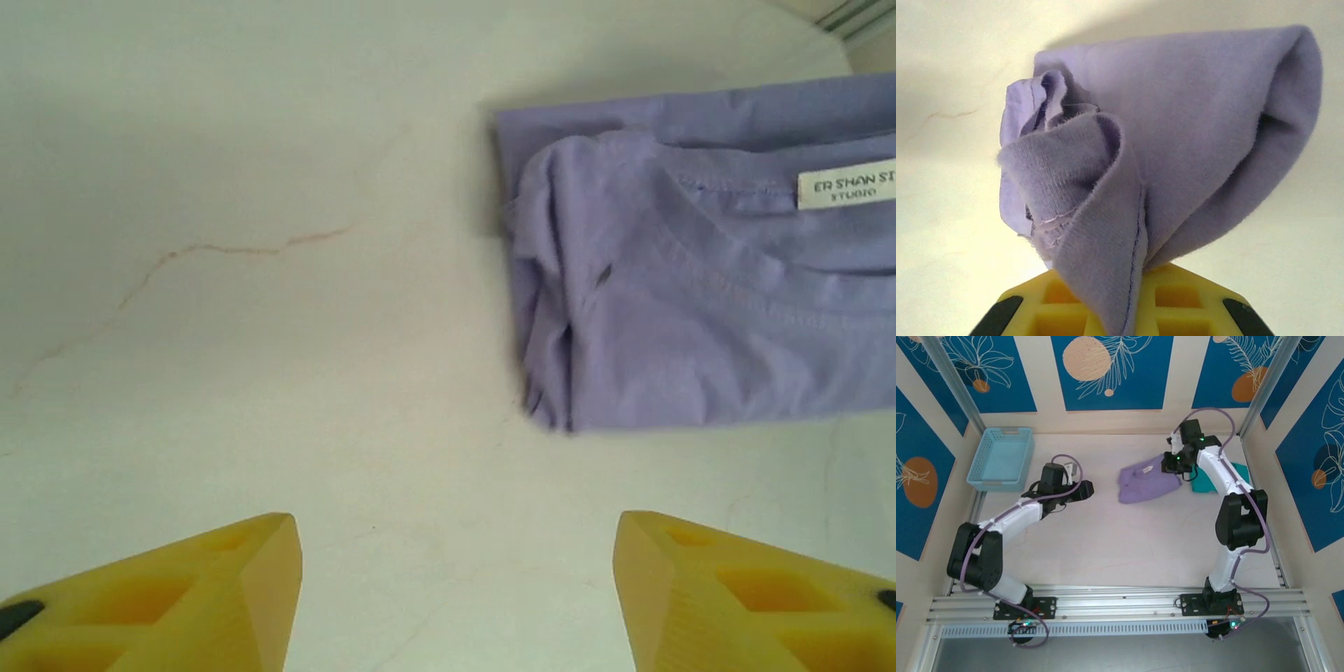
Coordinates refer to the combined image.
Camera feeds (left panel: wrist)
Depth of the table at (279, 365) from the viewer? about 20.5 cm
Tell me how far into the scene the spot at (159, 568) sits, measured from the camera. about 7.3 cm
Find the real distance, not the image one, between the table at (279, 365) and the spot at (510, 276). about 12.3 cm
